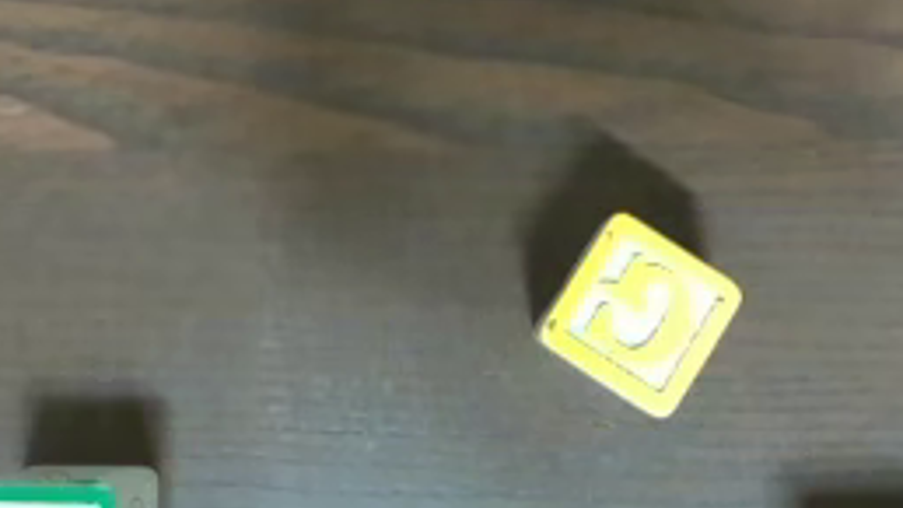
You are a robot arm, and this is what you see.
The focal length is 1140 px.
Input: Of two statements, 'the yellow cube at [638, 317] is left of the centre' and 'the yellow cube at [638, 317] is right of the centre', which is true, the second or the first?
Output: The second
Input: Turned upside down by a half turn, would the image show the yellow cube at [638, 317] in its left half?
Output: Yes
